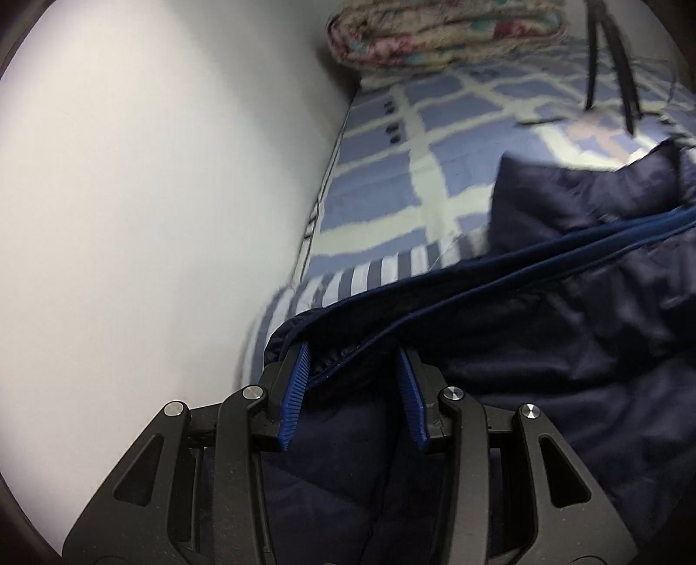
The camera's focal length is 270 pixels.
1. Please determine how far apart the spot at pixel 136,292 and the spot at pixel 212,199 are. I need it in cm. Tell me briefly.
Straight line: 11.0 cm.
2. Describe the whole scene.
A gripper with two jaws reaches toward a dark, shiny piece of fabric with blue edging. Behind it is a bed with a patterned cover, next to a plain pale wall. A folded floral cloth lies at the far end of the bed.
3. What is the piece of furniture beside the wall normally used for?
Sleeping or resting on
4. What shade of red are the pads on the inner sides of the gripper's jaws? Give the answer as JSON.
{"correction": "The pads are not red", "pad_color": "blue"}
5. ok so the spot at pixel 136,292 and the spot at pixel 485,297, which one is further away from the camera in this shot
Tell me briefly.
the spot at pixel 136,292
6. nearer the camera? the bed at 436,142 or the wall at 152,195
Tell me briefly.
The wall, by the look of it.
